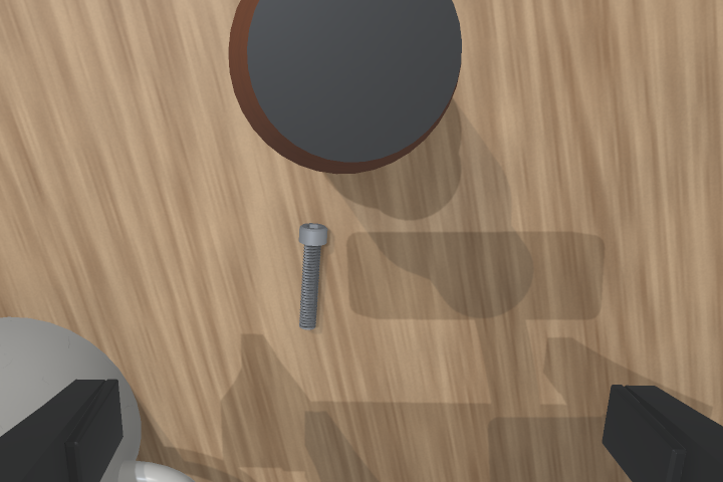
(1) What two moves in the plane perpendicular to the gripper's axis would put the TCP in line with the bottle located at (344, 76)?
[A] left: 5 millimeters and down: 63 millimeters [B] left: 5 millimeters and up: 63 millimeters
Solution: B
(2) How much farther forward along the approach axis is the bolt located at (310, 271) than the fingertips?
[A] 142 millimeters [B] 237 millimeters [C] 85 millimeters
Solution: C
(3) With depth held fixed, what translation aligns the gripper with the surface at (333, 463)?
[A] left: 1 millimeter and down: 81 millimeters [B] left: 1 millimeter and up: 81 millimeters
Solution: A
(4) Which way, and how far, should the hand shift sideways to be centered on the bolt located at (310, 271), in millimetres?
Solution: Left: 10 millimeters
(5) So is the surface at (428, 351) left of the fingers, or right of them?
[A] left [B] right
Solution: B
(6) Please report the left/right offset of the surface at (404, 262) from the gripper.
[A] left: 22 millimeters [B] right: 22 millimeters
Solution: B
